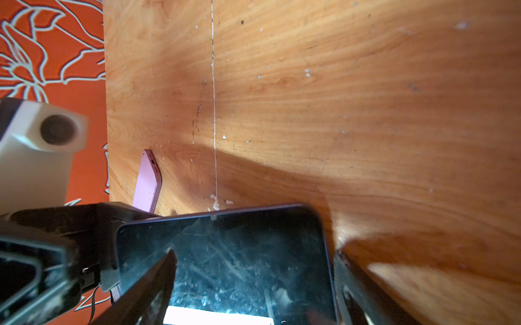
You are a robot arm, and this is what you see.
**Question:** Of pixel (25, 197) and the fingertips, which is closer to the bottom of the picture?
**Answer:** the fingertips

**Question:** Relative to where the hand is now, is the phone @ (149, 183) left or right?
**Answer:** left

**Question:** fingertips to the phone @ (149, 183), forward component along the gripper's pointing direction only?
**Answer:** 17.2 cm

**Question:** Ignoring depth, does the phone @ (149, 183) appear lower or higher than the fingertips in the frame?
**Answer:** higher

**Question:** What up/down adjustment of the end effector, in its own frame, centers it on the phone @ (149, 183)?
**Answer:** down: 7.1 cm

